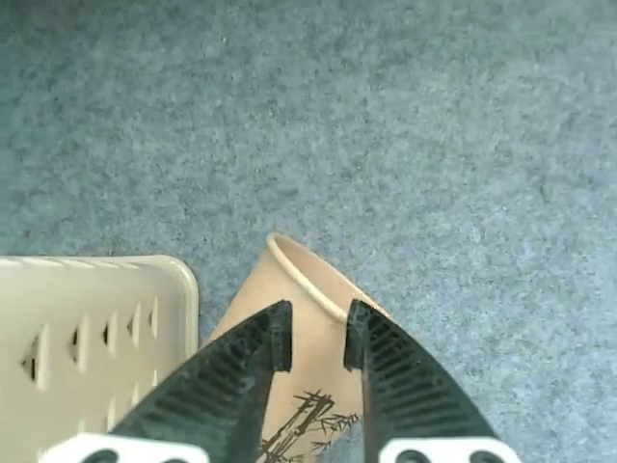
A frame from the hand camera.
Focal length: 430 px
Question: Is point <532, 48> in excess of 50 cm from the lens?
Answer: No.

